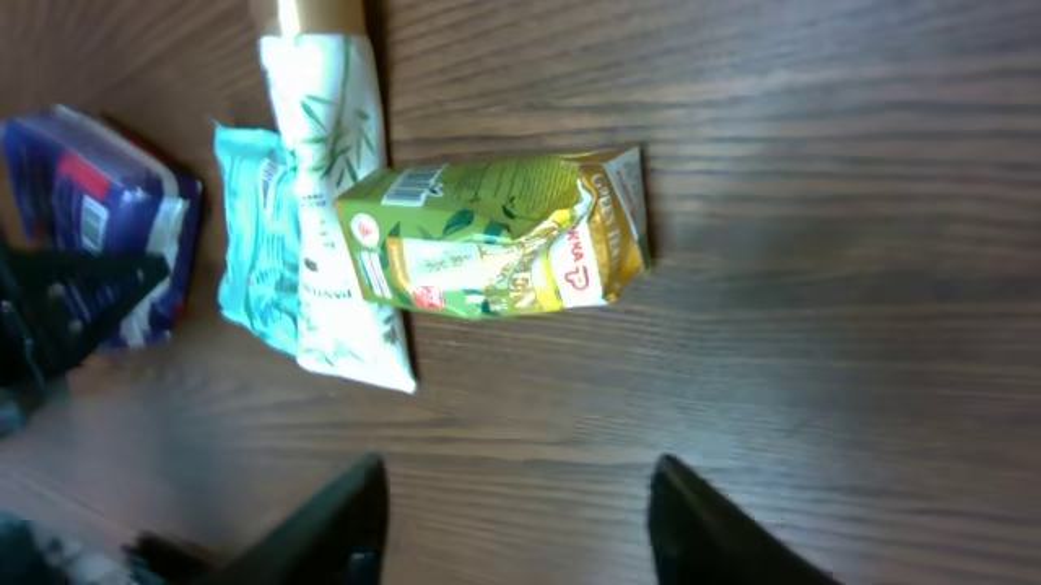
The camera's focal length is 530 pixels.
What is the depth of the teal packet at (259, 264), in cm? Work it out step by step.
Physical size ≈ 12.3 cm
Edge pixels: (256, 128), (261, 339)
Apparent size = √((261 - 256)² + (339 - 128)²) = 211 px
Distance from the camera = focal length × physical size / apparent size = 530 × 12.3 / 211 = 30.9 cm
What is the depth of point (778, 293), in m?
0.208
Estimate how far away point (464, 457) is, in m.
0.308
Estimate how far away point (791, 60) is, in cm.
18.5
